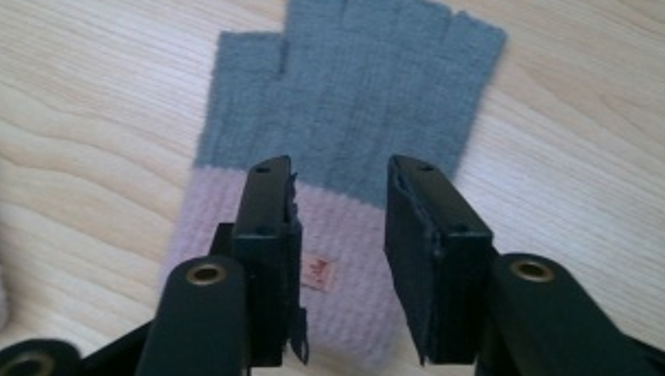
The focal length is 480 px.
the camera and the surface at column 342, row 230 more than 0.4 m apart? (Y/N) N
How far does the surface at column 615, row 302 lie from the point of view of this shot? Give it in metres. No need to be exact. Looks like 0.18 m.
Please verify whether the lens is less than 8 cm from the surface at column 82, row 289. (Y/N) N
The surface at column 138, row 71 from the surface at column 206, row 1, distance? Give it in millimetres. About 46 mm.
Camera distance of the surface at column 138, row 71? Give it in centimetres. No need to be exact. Somewhere near 20 cm.
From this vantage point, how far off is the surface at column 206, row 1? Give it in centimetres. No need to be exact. 21 cm from the camera.
